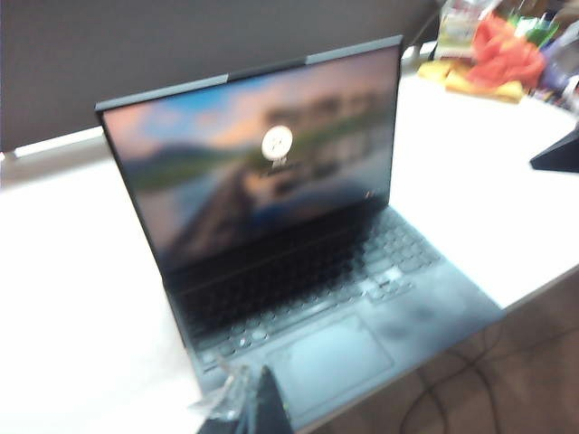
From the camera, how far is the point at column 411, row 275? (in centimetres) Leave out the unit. 53.3
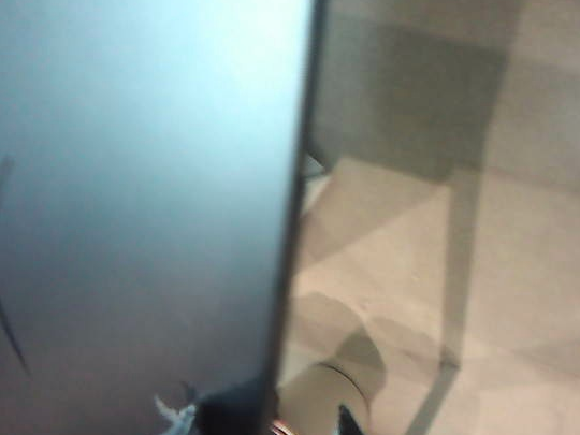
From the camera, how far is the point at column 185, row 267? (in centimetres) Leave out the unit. 9.1
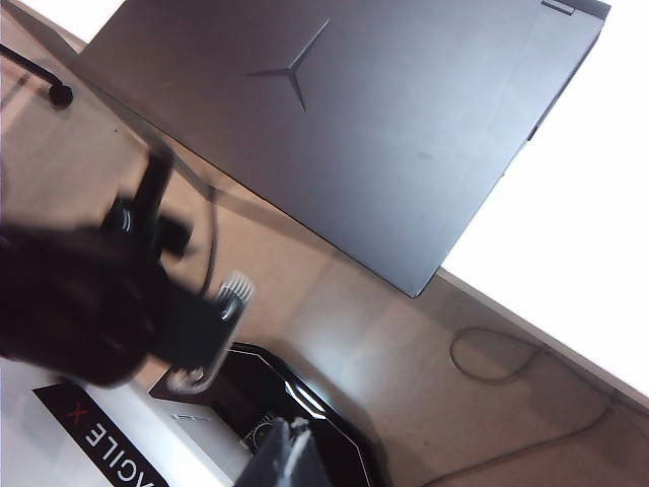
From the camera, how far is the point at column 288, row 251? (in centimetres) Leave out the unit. 113.1
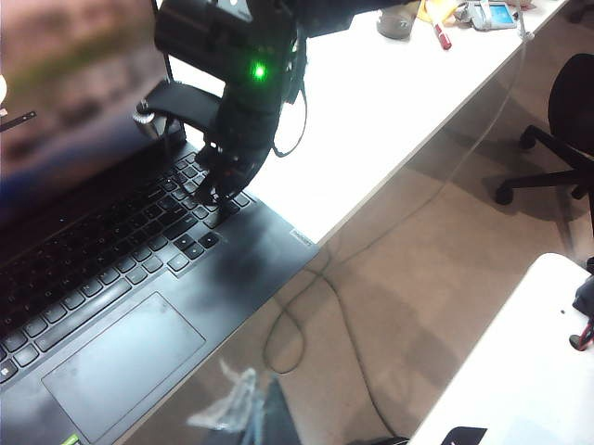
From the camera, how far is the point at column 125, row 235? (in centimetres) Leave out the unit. 45.6
